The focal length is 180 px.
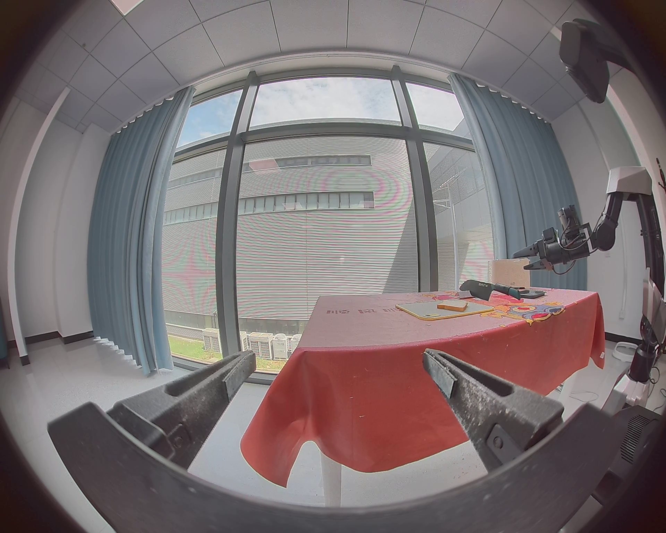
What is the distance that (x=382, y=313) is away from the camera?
1.490 ft

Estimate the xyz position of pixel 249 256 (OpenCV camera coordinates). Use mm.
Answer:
(-580, -52, 1210)

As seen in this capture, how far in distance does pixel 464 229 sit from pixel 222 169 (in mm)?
1839

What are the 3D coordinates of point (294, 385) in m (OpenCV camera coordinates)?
(-0.055, 0.180, 0.235)

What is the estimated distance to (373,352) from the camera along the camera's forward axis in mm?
238

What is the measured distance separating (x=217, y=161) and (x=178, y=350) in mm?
1605

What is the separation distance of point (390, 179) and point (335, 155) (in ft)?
1.415

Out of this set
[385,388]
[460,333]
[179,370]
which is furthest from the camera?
[179,370]

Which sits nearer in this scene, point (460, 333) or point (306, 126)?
point (460, 333)

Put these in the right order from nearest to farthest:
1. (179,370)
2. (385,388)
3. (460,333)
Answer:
(385,388)
(460,333)
(179,370)

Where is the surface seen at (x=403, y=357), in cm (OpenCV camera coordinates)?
(10.4, 13.6, 23.5)

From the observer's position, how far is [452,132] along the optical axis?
45.82 inches

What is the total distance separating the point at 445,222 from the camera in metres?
1.196

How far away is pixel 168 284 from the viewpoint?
1.171 metres

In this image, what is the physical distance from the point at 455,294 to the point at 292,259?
95.9 centimetres

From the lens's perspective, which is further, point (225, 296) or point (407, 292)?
point (407, 292)

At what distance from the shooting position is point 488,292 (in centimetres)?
48.5

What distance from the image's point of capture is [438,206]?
1.195 metres

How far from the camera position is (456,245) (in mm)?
1197

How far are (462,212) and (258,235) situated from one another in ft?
5.045

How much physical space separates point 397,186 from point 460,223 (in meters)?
0.564

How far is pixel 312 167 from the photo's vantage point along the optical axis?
1204 millimetres
